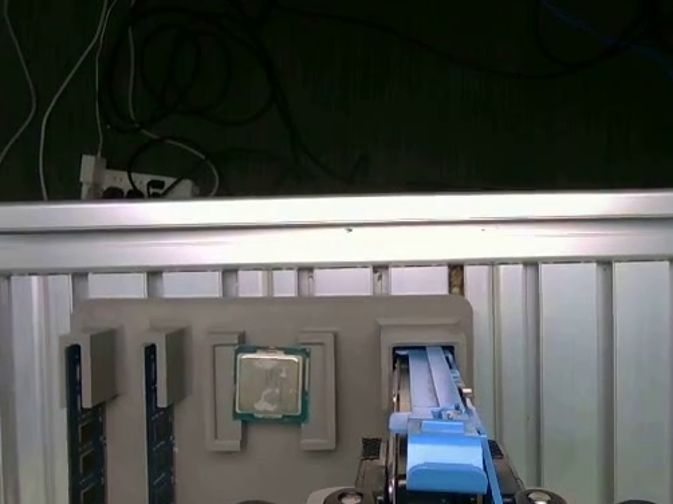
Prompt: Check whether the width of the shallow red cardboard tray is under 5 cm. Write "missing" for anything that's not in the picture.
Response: missing

Prompt: I want to know how far the grey holder tray seen at <341, 318> is from the camera. Write "missing" for anything that's not in the picture.
Response: 27.1 cm

Prompt: To pick up the processor chip, how wide is it across? Write "missing" for anything that's not in the picture.
Response: 3.6 cm

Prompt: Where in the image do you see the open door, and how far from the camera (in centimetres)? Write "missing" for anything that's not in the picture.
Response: missing

